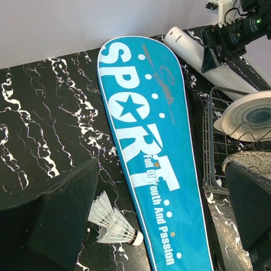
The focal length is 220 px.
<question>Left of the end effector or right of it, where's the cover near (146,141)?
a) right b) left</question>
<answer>b) left</answer>
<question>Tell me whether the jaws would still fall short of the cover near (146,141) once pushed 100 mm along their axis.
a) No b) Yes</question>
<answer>b) Yes</answer>
